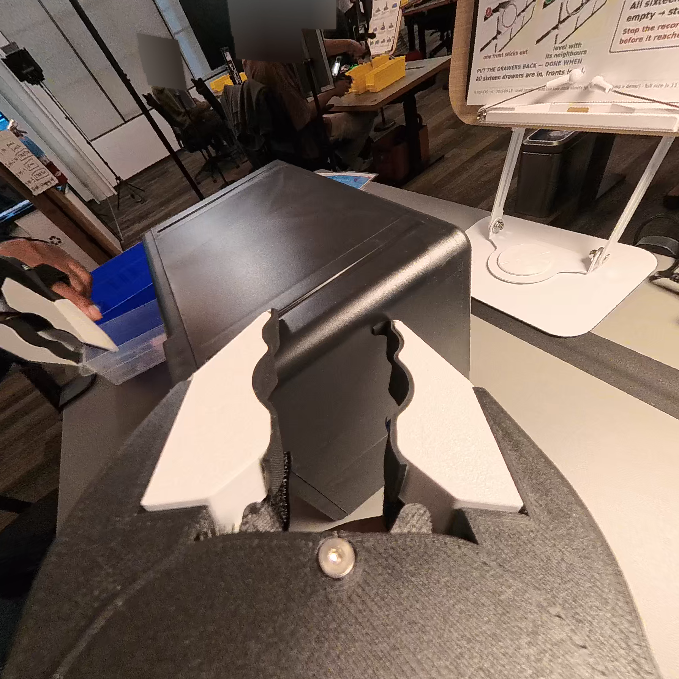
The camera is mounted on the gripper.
Input: What's the camera depth reading for the point at x=652, y=139?
Output: It's about 191.8 cm away.
Input: Camera distance of the point at x=26, y=142?
Output: 200.5 cm from the camera.
Input: What distance is the point at x=130, y=671 from the camera at?
Output: Maybe 3.8 cm.
Input: Find the depth of the point at x=565, y=323.
Output: 33.7 cm from the camera.
Input: The point at x=451, y=530 is how far from the camera?
Output: That's 6.5 cm.
Input: The point at x=9, y=611 from the point at x=130, y=671, distance?
Output: ~56.3 cm
Input: please estimate depth for the point at x=9, y=611
Output: Close to 35.6 cm.
Input: Can you tell how far the point at x=405, y=179 is from the camera?
Output: About 258.4 cm from the camera.
